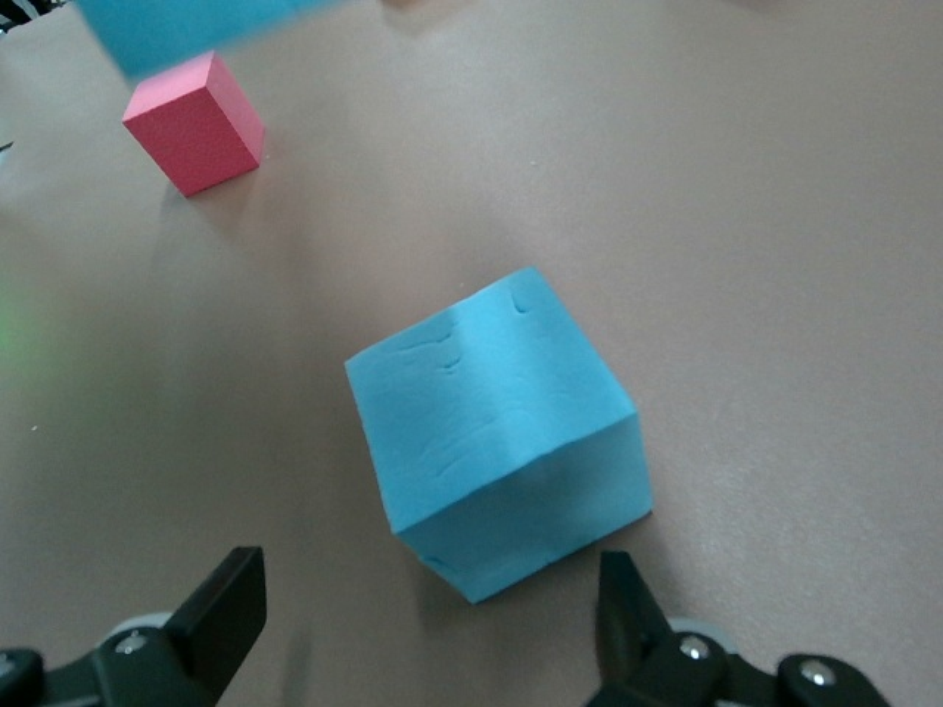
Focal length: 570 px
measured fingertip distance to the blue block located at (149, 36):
21 cm
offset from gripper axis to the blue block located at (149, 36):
left 11 cm / up 17 cm
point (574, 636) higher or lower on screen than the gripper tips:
lower
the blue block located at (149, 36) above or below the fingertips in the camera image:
above
